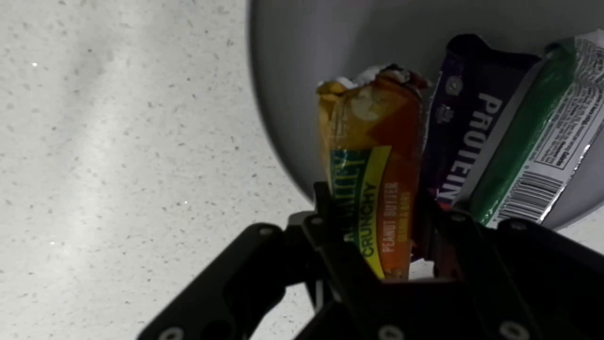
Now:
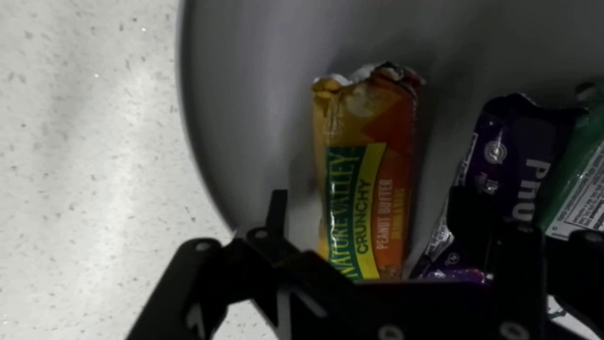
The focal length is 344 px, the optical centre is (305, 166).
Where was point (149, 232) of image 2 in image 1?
[196, 159]
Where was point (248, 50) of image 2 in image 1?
out of view
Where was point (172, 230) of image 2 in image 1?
[217, 158]
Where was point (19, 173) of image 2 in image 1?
[80, 97]
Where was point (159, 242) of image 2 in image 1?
[204, 169]
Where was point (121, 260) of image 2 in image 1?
[168, 185]
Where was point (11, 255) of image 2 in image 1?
[64, 177]
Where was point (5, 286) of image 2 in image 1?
[56, 207]
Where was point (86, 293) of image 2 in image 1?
[132, 216]
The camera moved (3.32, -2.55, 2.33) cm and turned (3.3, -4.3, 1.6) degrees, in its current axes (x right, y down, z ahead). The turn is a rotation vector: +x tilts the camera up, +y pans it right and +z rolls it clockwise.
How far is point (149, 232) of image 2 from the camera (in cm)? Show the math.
In image 1: (196, 159)
Lens distortion: small
With the camera's turn undone = (196, 159) rotated by (-3.3, 4.3, -1.6) degrees = (224, 181)
Parallax in x = 224 − 149 = 75 px
Pixels from centre = 224 − 305 = -81 px
Depth = (focal length × move right − pixels from centre × move ahead) / parallax = (344 × 3.32 − (-81) × 2.33) / 75 = (1142.08 − (-188.73)) / 75 = 1330.81 / 75 = 17.7 cm
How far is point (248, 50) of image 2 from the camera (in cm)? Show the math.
In image 1: out of view, so can't triangulate
Depth by eye ≈ 14.5 cm
